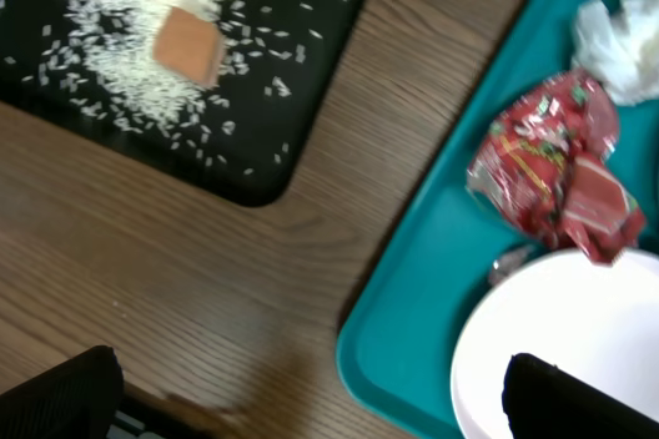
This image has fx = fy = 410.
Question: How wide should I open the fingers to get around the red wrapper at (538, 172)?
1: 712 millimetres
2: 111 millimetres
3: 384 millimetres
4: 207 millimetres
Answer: 2

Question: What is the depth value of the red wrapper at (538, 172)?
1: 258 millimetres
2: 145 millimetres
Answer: 1

